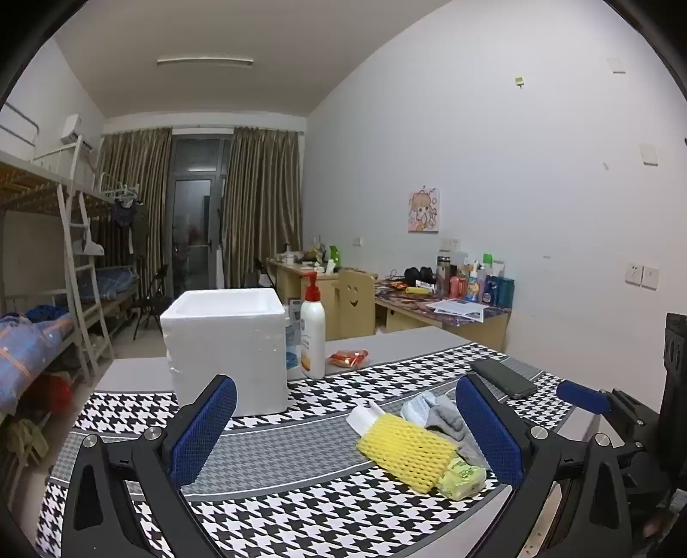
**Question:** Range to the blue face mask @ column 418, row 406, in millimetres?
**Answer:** about 342 millimetres

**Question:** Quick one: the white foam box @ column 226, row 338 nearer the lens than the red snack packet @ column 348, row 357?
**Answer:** yes

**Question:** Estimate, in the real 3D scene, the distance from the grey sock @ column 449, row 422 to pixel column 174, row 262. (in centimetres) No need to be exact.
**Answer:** about 406 centimetres

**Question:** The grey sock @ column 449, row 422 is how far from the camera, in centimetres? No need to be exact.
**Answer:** about 32 centimetres

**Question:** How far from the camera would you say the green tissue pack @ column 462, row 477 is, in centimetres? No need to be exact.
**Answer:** about 21 centimetres

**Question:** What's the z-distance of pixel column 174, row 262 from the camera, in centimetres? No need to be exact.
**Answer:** about 329 centimetres

